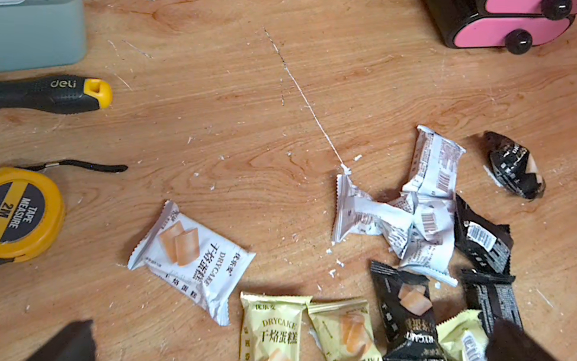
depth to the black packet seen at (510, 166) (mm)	427
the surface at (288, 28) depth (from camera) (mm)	439
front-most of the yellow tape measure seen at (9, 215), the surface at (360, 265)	yellow tape measure seen at (9, 215)
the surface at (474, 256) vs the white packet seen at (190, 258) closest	white packet seen at (190, 258)
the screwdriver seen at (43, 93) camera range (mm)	314
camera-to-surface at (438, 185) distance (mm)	401
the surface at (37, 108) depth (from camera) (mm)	322
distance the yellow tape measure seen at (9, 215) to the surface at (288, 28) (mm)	311
